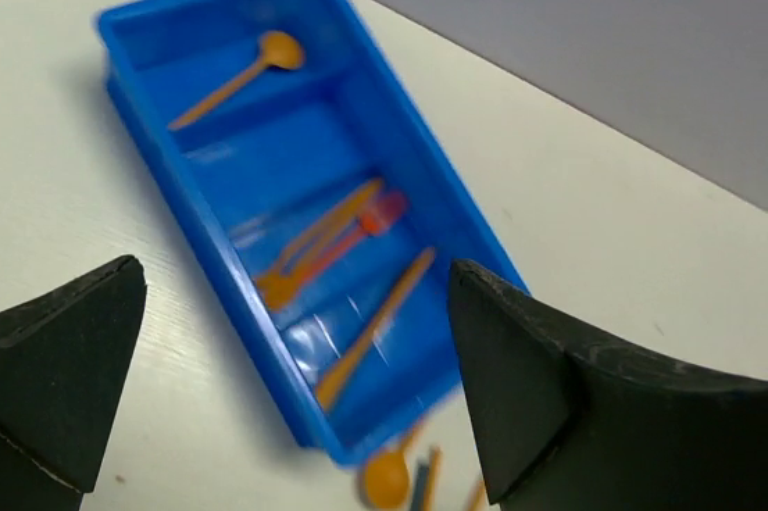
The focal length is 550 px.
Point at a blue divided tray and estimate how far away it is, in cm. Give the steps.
Location: (257, 168)
Endpoints: (197, 257), (426, 130)
Apparent span = sqrt((426 - 197)^2 + (257 - 130)^2) = 262 px
Real span ≈ 20.3 cm
Depth = focal length * real span / apparent span = 550 * 20.3 / 262 = 42.6 cm
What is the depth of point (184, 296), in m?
0.415
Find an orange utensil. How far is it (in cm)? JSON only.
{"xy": [328, 390], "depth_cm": 41.9}
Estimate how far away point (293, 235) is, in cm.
45.4
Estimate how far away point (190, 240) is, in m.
0.423
